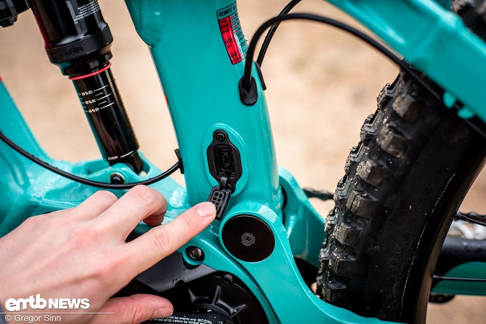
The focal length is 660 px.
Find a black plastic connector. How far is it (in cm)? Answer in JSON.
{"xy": [248, 93], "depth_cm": 55.4}
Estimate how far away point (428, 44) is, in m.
0.448
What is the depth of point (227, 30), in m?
0.535
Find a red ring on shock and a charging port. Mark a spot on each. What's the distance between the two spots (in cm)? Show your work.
Red ring on shock: at (91, 73), depth ≈ 58.5 cm
Charging port: at (224, 159), depth ≈ 58.2 cm
Offset across the image ≈ 14.0 cm
Depth offset = 58.5 − 58.2 = 0.3 cm
Straight-line distance = √(offset across the image² + depth offset²) = √(14.0² + 0.3²) = 14.0 cm
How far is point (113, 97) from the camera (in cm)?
61.1
